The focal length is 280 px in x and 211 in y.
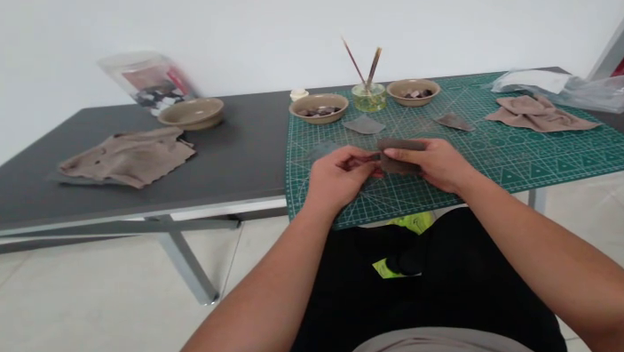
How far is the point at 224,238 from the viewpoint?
4.337ft

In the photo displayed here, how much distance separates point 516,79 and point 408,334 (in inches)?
24.95

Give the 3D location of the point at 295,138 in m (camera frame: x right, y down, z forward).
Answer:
(-0.028, -0.094, 0.541)

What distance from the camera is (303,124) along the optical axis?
0.568 metres

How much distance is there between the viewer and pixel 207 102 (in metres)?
0.630

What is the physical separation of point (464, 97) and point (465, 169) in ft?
1.070

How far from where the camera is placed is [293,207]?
44.0 cm

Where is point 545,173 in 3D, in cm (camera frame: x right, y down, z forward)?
(34.8, 0.1, 34.6)

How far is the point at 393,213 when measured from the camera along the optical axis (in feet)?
1.288

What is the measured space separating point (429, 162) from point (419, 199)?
0.083 metres

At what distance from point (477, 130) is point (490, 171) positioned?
0.416ft

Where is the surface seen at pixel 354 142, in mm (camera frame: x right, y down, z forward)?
(73, -78, 493)

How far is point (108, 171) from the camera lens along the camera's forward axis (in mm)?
533

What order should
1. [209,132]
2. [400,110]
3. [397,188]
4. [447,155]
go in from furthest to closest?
[209,132] → [400,110] → [397,188] → [447,155]

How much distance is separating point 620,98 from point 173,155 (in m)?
0.862

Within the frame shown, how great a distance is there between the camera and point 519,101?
44.2 cm

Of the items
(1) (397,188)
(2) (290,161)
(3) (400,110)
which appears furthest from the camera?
(3) (400,110)

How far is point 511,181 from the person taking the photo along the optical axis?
1.165 feet

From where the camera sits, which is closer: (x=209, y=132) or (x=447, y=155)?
(x=447, y=155)

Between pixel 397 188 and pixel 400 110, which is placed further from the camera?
pixel 400 110

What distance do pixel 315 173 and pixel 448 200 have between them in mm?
196

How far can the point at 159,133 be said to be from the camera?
2.103ft

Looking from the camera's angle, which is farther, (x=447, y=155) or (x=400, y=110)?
(x=400, y=110)
